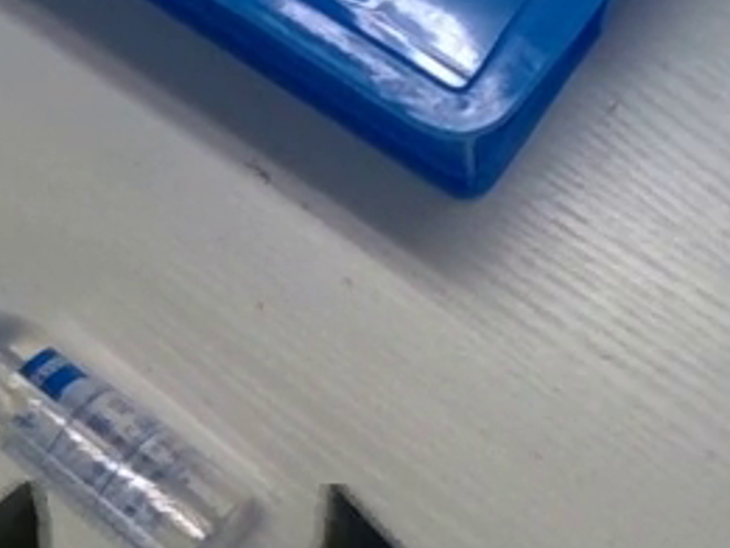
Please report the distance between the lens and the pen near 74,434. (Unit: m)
I'd say 0.268 m.

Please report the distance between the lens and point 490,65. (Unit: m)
I'd say 0.213 m.

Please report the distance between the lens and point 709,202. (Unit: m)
I'd say 0.286 m.

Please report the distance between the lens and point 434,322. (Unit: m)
I'd say 0.290 m.

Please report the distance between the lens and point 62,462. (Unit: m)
I'd say 0.268 m.

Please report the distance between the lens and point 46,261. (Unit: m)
I'd say 0.306 m.

